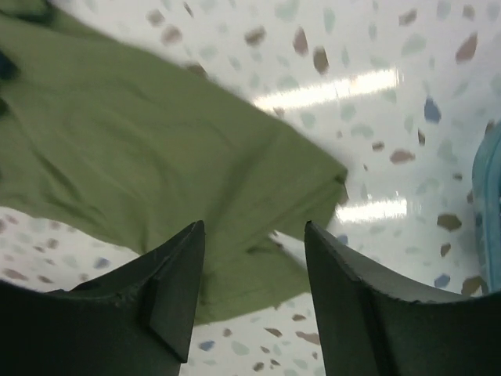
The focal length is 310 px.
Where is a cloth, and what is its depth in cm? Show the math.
Position in the image: (124, 148)
Endpoints: (102, 239), (193, 74)
Span in pixels = √((193 − 102)² + (239 − 74)²) = 188 px
Physical span ≈ 19.6 cm
Distance from the camera = focal length × physical span ÷ span in pixels = 310 × 19.6 ÷ 188 = 32.3 cm
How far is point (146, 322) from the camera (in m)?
0.071
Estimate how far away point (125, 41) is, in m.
0.284
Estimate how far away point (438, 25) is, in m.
0.246
